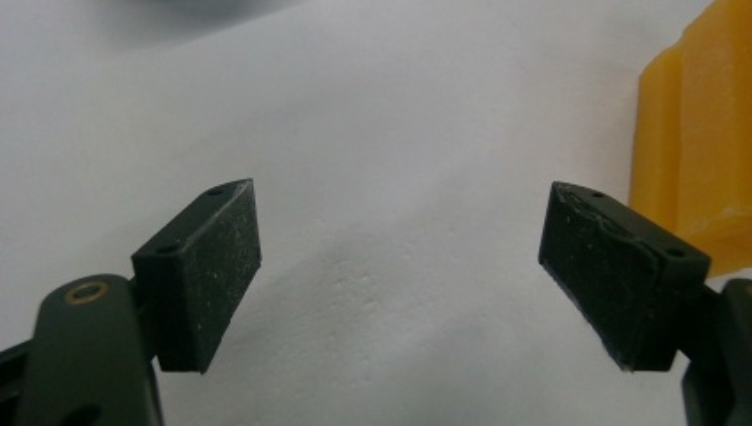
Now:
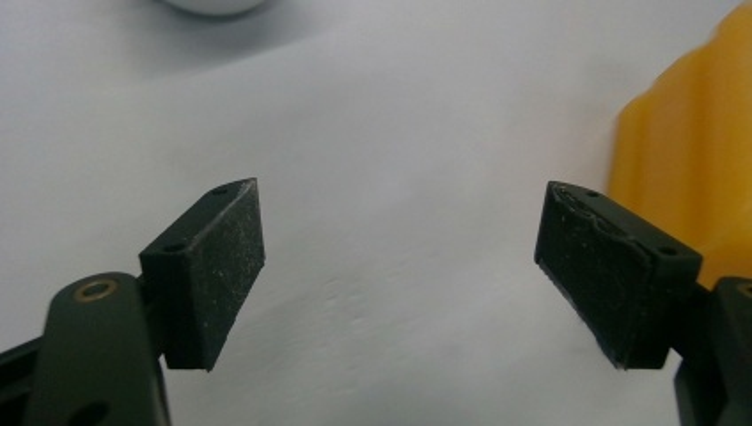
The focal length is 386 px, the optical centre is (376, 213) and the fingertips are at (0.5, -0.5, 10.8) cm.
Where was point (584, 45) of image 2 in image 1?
[599, 1]
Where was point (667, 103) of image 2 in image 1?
[704, 51]
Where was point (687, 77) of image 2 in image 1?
[724, 20]
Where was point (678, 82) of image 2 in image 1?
[716, 25]
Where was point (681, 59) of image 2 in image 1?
[713, 6]
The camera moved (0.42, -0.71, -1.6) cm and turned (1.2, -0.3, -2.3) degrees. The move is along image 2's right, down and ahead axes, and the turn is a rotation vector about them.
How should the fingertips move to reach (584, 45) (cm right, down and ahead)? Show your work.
Same point in image 1: (599, 1)
Lens distortion: small
Without the rotation = (599, 1) rotated by (-1.2, 0.3, 2.3) degrees = (607, 20)
Shift in y = 20 - 45 = -25 px
Pixels from centre = 20 - 213 = -193 px
Depth = (focal length * move down - pixels from centre * move ahead) / shift = (386 * (-0.71) - (-193) * (-1.6)) / (-25) = (-274.06 - 308.8) / (-25) = -582.86 / (-25) = 23.3 cm
Right of the camera ≈ 12.7 cm
Down from the camera ≈ -10.2 cm
Offset = (right, down, depth) - fingertips = (12.7, -10.2, 23.3) - (0.5, -0.5, 10.8) = (12.2, -9.7, 12.5) cm
Between the fingers? no
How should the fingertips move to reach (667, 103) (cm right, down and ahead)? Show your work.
Same point in image 1: (704, 51)
Lens distortion: small
Without the rotation = (704, 51) rotated by (-1.2, 0.3, 2.3) degrees = (711, 73)
Shift in x = 711 - 667 = 44 px
Pixels from centre = 711 - 376 = 335 px
Depth = (focal length * move right - pixels from centre * move ahead) / shift = (386 * 0.42 - 335 * (-1.6)) / 44 = (162.12 - (-536)) / 44 = 698.12 / 44 = 15.9 cm
Right of the camera = (x - centre x) * depth / focal length = (667 - 376) * 15.9 / 386 = 12.0 cm
Down from the camera = (y - centre y) * depth / focal length = (103 - 213) * 15.9 / 386 = -4.5 cm
Offset = (right, down, depth) - fingertips = (12.0, -4.5, 15.9) - (0.5, -0.5, 10.8) = (11.5, -4.0, 5.1) cm
Between the fingers? no
